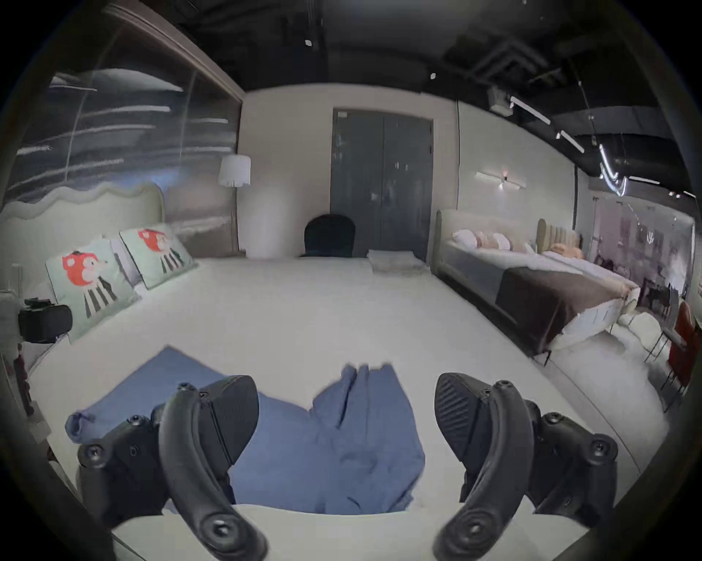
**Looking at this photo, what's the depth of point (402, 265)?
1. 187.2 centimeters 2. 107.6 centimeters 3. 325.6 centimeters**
2

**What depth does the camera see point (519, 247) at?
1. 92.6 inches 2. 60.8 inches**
1

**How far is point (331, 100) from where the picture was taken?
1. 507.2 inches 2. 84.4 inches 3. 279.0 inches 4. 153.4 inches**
2

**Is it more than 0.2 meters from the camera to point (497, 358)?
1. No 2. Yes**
2

